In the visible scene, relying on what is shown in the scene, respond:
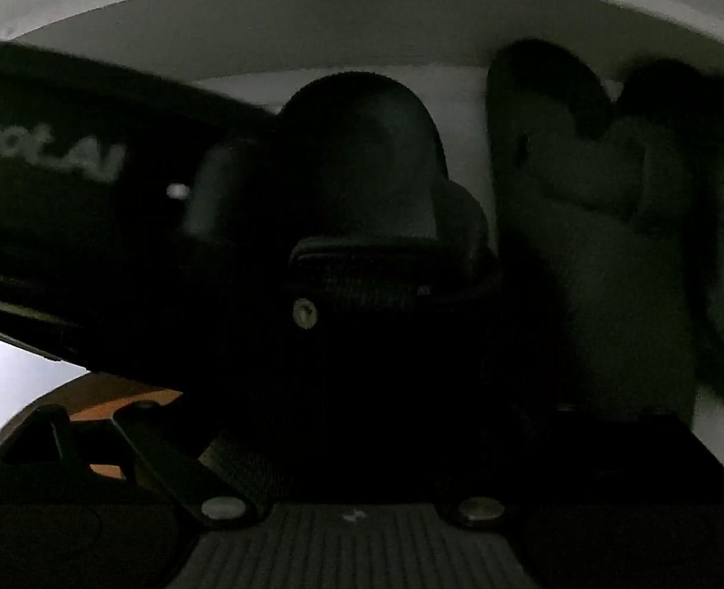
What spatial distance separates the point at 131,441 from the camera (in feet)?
0.254

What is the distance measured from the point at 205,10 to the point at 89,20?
0.216 feet

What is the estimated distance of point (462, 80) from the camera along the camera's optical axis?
0.236 meters

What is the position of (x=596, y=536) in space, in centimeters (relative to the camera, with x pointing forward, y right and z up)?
(4.9, 3.3, -3.5)

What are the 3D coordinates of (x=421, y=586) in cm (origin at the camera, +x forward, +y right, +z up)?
(4.5, 0.7, -3.6)

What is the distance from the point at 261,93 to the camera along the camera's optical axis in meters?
0.226

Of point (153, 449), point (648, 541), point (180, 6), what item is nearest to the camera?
point (648, 541)

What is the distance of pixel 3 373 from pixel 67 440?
0.241 meters

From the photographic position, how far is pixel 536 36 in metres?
0.200

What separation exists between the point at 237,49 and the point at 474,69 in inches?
5.63

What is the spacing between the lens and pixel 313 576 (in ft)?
0.153

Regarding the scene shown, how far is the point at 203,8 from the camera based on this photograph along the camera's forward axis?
6.79 inches

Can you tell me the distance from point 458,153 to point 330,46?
3.71 inches

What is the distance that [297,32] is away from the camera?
200mm

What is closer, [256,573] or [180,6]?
[256,573]

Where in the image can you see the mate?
[583, 243]

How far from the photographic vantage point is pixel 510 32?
20.1 cm

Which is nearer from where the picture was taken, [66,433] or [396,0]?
[66,433]
